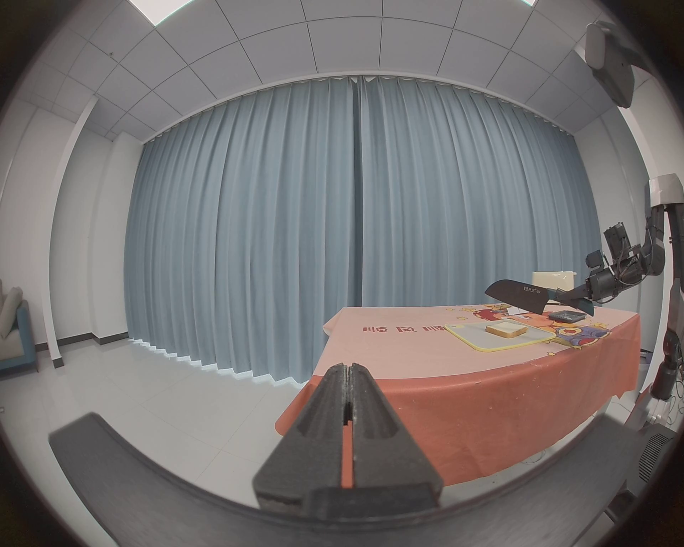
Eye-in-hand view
the bread slice seen at (506, 328) distance from lens (metres):
0.4
depth to point (234, 229) (metres):
1.4
point (497, 166) camera distance (metres):
1.2
